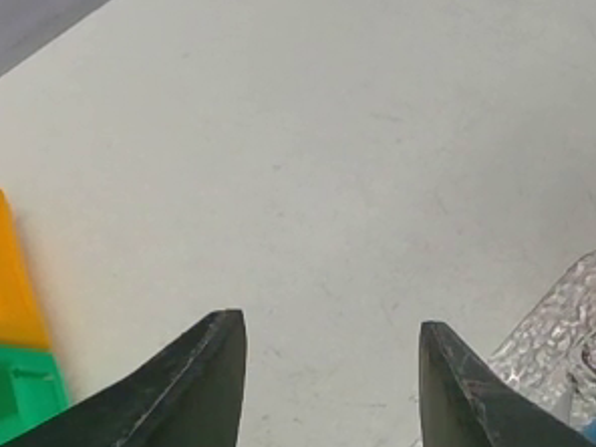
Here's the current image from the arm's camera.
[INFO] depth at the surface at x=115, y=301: 0.478 meters
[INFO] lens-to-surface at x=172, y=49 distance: 0.607 meters
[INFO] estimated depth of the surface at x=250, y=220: 0.508 meters
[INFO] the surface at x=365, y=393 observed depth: 0.434 meters
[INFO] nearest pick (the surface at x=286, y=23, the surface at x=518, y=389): the surface at x=518, y=389
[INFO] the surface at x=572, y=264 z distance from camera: 0.474 meters
